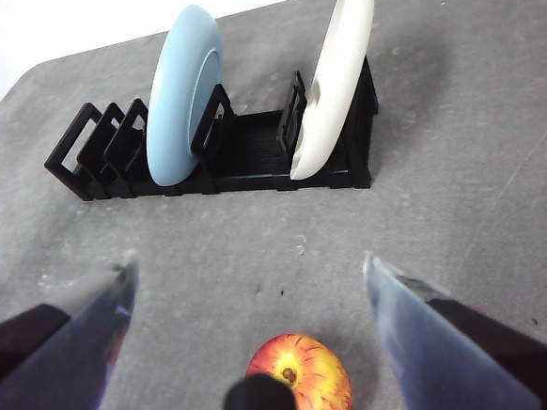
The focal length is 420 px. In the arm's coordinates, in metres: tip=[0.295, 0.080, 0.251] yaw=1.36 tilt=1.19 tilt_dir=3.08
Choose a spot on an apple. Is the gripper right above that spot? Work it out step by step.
Apple: at (295, 358)
Going straight down, the gripper lands: below the image
Offset right in the image ≈ -0.032 m
Offset up in the image ≈ 0.045 m
Image right, in the arm's axes = (cos(yaw), sin(yaw)) = (cos(1.36), sin(1.36)) = (0.209, 0.978)
Image up, in the arm's axes = (-sin(yaw), cos(yaw)) = (-0.978, 0.209)
Move = offset right × image right + offset up × image up = -0.032 × (0.209, 0.978) + 0.045 × (-0.978, 0.209) = (-0.051, -0.022) m
Goal = tip + move = (0.295, 0.080) + (-0.051, -0.022) = (0.244, 0.058) m
Distance to move = √((-0.051)² + (-0.022)²) = 0.056 m
Lined up (within 0.02 m)? 0.056 ≥ 0.02, so no
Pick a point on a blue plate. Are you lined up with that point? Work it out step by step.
Blue plate: at (188, 67)
Going straight down, the gripper lands: below the image
Offset right in the image ≈ -0.087 m
Offset up in the image ≈ 0.279 m
Image right, in the arm's axes = (cos(yaw), sin(yaw)) = (cos(1.36), sin(1.36)) = (0.209, 0.978)
Image up, in the arm's axes = (-sin(yaw), cos(yaw)) = (-0.978, 0.209)
Move = offset right × image right + offset up × image up = -0.087 × (0.209, 0.978) + 0.279 × (-0.978, 0.209) = (-0.291, -0.027) m
Goal = tip + move = (0.295, 0.080) + (-0.291, -0.027) = (0.004, 0.053) m
Distance to move = √((-0.291)² + (-0.027)²) = 0.292 m
Lined up (within 0.02 m)? 0.292 ≥ 0.02, so no
